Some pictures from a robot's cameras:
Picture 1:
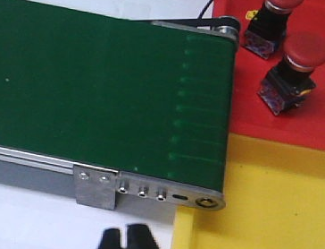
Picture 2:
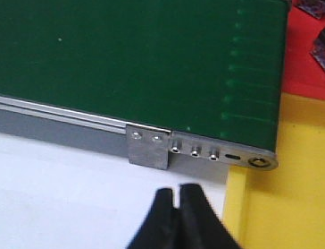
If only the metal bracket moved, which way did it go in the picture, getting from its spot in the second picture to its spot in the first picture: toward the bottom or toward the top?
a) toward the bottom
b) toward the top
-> a
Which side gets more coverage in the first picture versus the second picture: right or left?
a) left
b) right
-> b
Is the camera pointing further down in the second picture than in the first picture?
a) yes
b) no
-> a
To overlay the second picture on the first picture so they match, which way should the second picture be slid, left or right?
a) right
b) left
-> b
